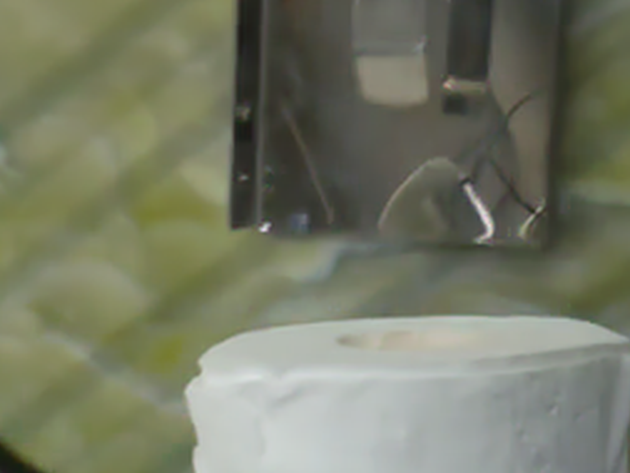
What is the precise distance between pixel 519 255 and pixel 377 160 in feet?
0.175

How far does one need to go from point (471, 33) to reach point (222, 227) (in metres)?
0.100

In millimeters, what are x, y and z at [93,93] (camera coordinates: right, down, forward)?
(-70, -45, 367)

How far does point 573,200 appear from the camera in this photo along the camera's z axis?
0.343m

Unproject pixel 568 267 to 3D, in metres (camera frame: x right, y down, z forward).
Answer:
(0.079, 0.010, 0.345)

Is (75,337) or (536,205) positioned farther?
(75,337)

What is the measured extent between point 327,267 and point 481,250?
4.9cm

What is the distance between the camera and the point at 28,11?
1.209 feet

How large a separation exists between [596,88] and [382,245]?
0.272 ft

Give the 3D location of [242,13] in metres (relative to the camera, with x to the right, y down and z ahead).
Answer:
(-0.022, -0.069, 0.352)

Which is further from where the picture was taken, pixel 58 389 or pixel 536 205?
pixel 58 389

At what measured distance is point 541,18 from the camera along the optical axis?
33.5cm

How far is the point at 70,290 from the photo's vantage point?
0.372 m

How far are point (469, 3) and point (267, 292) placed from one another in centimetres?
11.1

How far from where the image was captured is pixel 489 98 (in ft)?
1.114

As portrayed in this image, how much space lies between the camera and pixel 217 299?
364 mm

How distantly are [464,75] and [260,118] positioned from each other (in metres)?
0.065

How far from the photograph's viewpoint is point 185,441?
1.213ft

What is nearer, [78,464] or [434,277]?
[434,277]

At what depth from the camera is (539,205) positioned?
1.117 ft

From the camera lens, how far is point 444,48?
34.1cm
